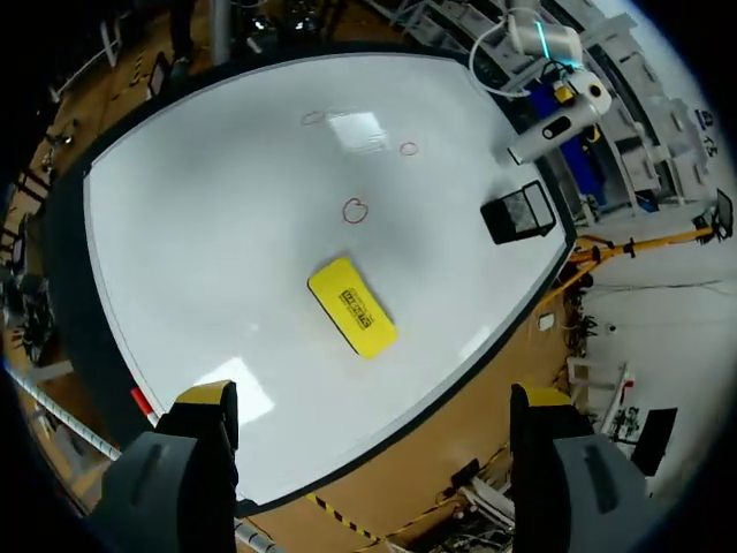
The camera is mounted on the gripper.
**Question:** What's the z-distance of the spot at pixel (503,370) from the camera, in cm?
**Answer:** 141.0 cm.

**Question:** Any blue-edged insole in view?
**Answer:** No.

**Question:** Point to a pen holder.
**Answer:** (519,212)

